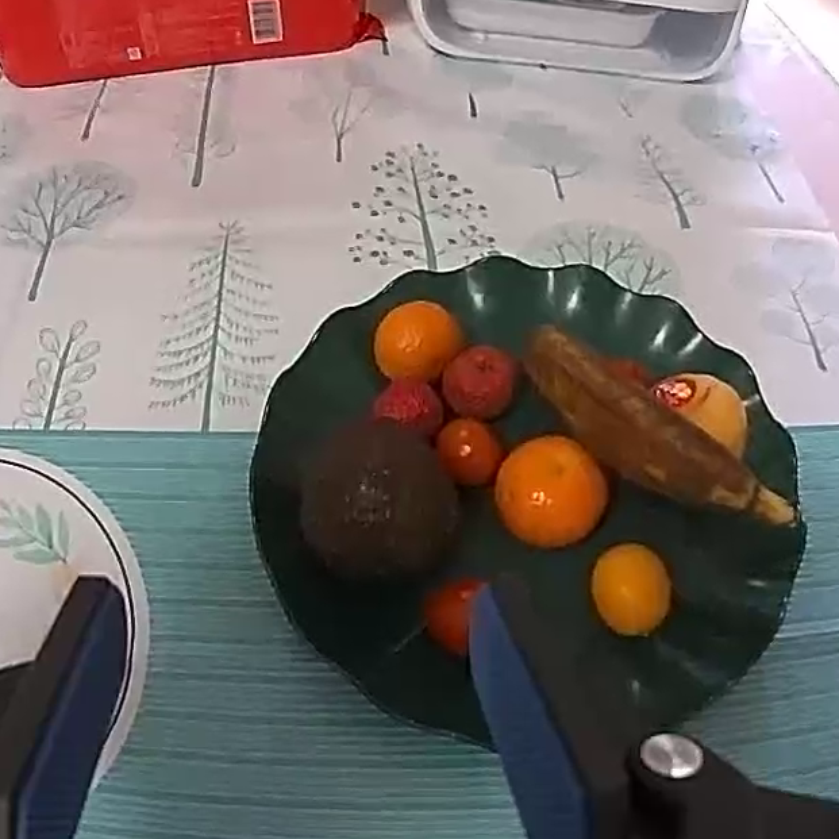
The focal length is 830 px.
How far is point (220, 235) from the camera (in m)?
0.472
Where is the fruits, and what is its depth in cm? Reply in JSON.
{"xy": [549, 488], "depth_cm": 30.9}
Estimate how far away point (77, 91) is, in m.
0.588
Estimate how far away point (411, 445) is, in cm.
31.3
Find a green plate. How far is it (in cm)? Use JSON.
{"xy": [715, 668], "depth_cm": 27.5}
